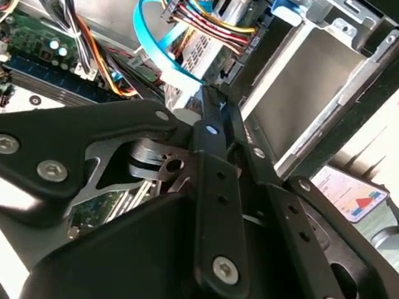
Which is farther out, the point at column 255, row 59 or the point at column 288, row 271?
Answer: point at column 255, row 59
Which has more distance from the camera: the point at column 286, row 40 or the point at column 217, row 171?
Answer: point at column 286, row 40
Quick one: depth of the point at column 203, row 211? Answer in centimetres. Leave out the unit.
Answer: 7.8
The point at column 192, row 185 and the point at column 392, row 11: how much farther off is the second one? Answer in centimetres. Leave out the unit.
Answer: 7.8
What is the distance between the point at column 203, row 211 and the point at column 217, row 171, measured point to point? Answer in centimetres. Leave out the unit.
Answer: 1.9
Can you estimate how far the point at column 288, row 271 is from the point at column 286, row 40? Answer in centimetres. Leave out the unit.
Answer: 15.0
